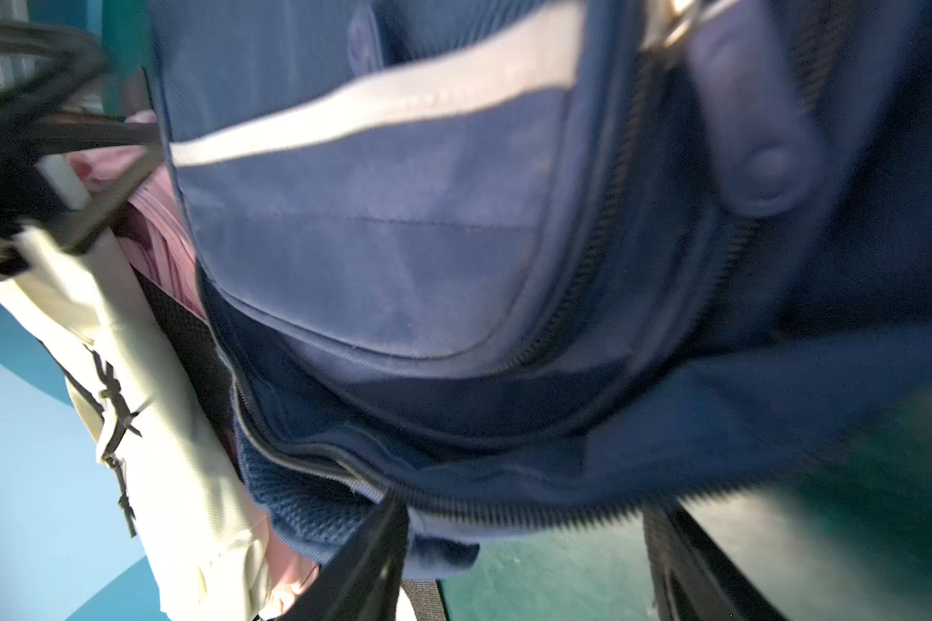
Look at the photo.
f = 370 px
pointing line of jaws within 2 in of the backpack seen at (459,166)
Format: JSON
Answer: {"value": false}
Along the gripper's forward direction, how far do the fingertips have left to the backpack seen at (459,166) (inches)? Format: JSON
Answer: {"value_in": 0.4}
